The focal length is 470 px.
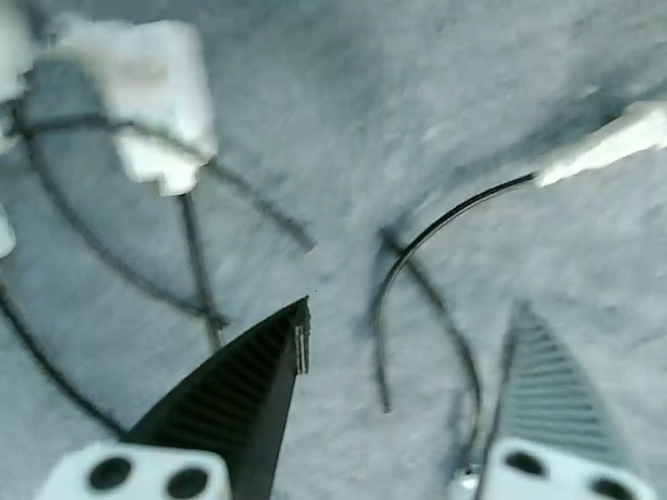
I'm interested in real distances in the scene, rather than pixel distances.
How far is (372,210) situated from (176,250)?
3.68 inches

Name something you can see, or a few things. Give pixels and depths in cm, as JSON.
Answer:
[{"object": "blurred white block", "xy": [157, 99], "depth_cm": 20.7}]

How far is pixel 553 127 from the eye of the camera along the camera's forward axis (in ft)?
0.620

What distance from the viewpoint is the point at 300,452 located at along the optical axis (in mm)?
236

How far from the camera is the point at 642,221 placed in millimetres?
189

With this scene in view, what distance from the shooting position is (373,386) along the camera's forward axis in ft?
0.730

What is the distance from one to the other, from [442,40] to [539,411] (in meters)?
0.147

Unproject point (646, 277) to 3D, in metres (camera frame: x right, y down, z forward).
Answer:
(0.128, 0.012, 0.194)

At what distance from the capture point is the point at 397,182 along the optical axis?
0.202 metres

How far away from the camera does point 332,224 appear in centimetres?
20.8

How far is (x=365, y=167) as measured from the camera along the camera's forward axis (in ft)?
0.661

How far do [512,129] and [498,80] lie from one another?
2.0 centimetres

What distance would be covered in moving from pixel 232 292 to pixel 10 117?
13.4 cm

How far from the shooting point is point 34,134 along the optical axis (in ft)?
0.729

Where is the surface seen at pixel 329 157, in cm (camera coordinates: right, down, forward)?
(-0.1, -3.9, 20.3)
